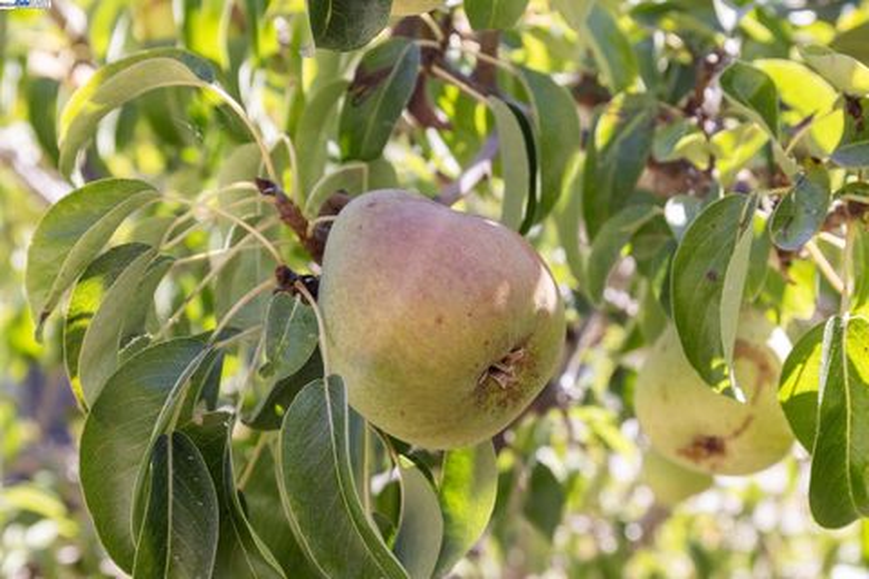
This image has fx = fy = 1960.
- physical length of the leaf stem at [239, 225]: 4 cm
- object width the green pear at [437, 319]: 8 cm
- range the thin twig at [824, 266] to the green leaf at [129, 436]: 24 cm
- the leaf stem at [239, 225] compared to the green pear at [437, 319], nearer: the green pear
